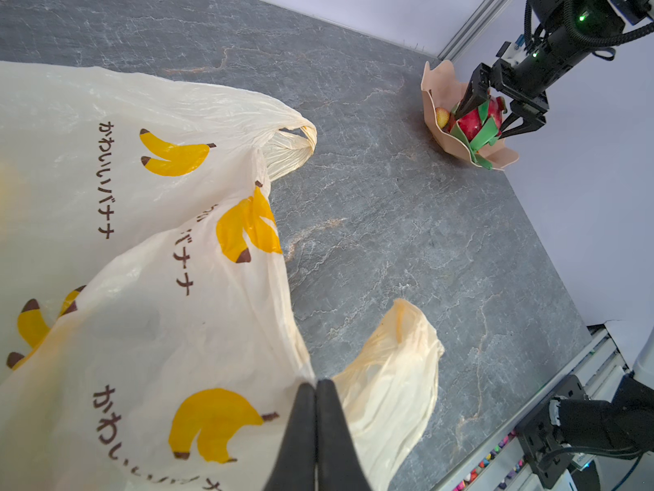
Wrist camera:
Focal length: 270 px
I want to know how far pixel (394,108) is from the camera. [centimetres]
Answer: ~55.6 centimeters
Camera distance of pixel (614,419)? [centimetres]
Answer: ~36.1 centimeters
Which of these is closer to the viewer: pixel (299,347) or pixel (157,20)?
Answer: Pixel (299,347)
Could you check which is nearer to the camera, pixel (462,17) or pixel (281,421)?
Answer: Pixel (281,421)
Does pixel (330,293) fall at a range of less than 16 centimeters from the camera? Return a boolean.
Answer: False
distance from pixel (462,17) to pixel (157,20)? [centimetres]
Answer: ~72.5 centimeters
